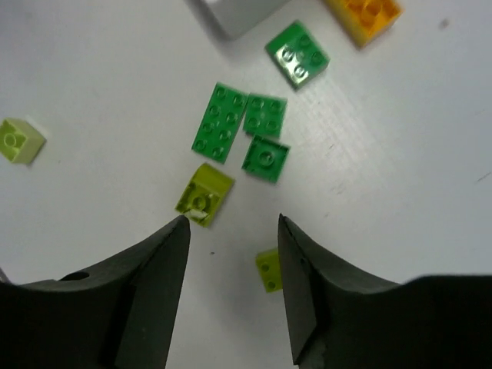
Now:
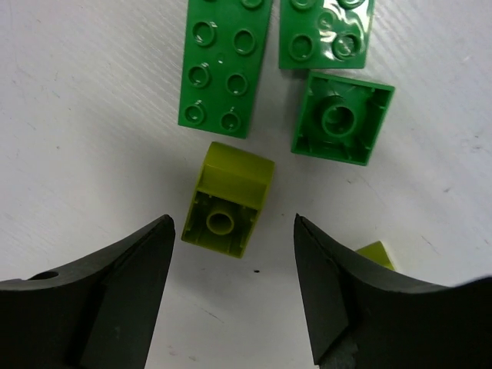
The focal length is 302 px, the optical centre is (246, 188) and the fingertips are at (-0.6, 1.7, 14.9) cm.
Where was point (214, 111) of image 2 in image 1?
[209, 145]
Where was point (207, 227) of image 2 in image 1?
[190, 205]
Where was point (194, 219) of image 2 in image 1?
[185, 197]
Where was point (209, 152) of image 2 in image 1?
[202, 164]
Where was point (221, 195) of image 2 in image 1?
[203, 185]
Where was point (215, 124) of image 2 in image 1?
[209, 151]
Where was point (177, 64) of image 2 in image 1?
[198, 122]
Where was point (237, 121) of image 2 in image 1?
[219, 151]
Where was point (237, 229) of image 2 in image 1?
[207, 207]
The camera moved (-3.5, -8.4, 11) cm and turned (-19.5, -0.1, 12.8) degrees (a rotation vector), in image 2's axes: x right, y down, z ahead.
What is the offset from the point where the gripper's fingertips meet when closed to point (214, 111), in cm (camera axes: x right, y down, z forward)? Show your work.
Same point in image 1: (209, 145)
Lens distortion: small
With the camera's turn undone = (209, 145) rotated by (19.5, 0.1, -12.8) degrees = (184, 42)
Parallax in y = 42 - 111 = -69 px
Pixels from centre = 42 - 188 = -146 px
Depth = (focal length * move down - pixels from centre * move ahead) / parallax = (302 * (-8.4) - (-146) * 11) / (-69) = (-2536.8 - (-1606)) / (-69) = -930.8 / (-69) = 13.5 cm
Right of the camera = (x - centre x) * depth / focal length = (214 - 246) * 13.5 / 302 = -1.4 cm
Down from the camera = (y - centre y) * depth / focal length = (111 - 188) * 13.5 / 302 = -3.4 cm
Offset = (right, down, depth) - fingertips = (-1.4, -3.4, 13.5) - (-0.6, 1.7, 14.9) = (-0.8, -5.1, -1.4) cm
Between the fingers? no
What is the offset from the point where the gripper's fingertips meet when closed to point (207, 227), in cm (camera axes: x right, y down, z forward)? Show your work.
Same point in image 1: (190, 205)
Lens distortion: small
With the camera's turn undone = (190, 205) rotated by (19.5, 0.1, -12.8) degrees = (182, 113)
Parallax in y = 113 - 227 = -114 px
Pixels from centre = 113 - 188 = -75 px
Depth = (focal length * move down - pixels from centre * move ahead) / parallax = (302 * (-8.4) - (-75) * 11) / (-114) = (-2536.8 - (-825)) / (-114) = -1711.8 / (-114) = 15.0 cm
Right of the camera = (x - centre x) * depth / focal length = (207 - 246) * 15.0 / 302 = -1.9 cm
Down from the camera = (y - centre y) * depth / focal length = (227 - 188) * 15.0 / 302 = 1.9 cm
Offset = (right, down, depth) - fingertips = (-1.9, 1.9, 15.0) - (-0.6, 1.7, 14.9) = (-1.3, 0.2, 0.1) cm
Between the fingers? yes
